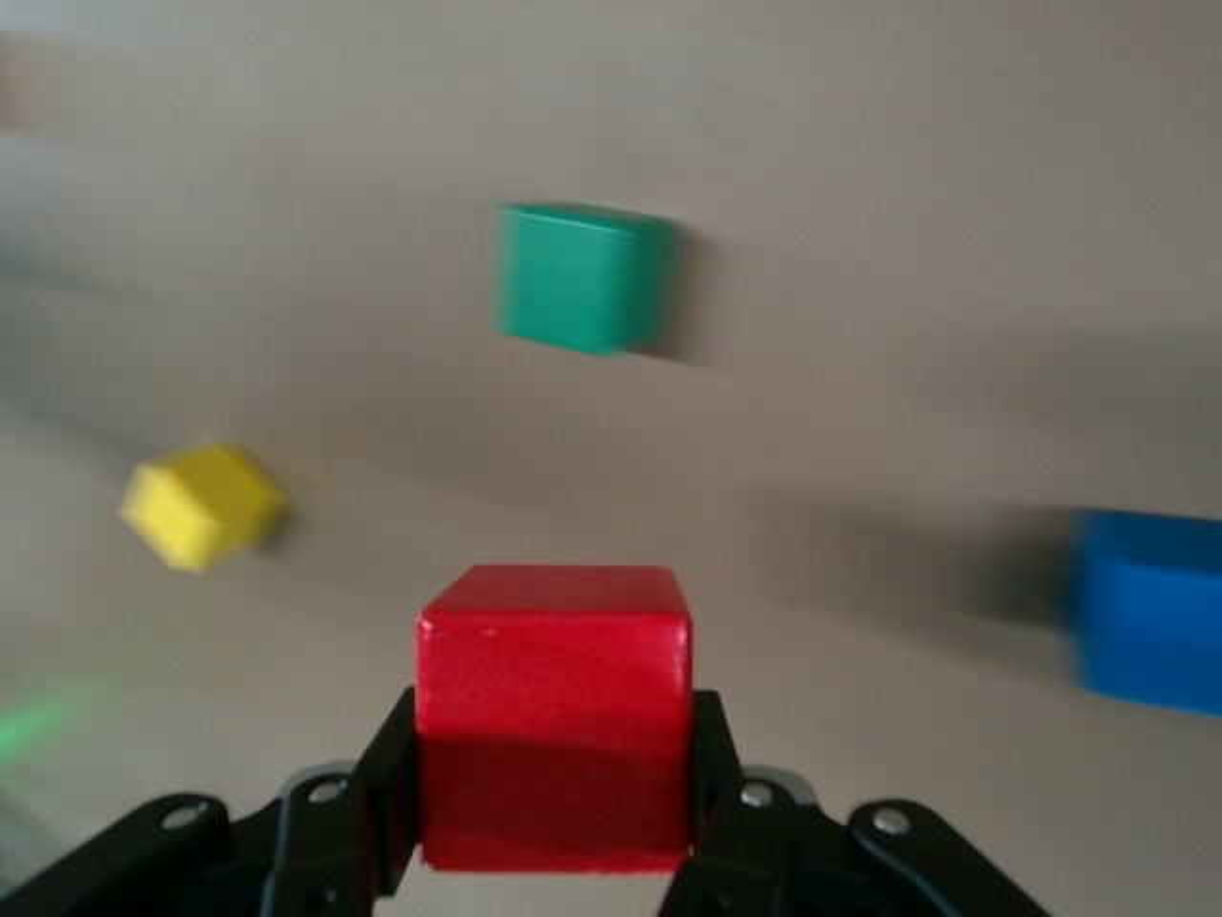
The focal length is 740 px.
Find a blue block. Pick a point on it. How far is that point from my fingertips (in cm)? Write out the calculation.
Where the fingertips would meet: at (567, 730), depth ≈ 16.4 cm
Blue block: at (1148, 597), depth ≈ 22.8 cm
Ahead = object depth - fingertip depth = 22.8 - 16.4 = 6.4 cm
Right of the fingertips ≈ 17.6 cm
Down from the fingertips ≈ -1.8 cm
Distance = √(ahead² + right² + down²) = √(6.4² + 17.6² + (-1.8)²) = 18.8 cm
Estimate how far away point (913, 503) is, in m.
0.29
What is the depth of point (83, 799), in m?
0.68
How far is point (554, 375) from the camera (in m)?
0.34
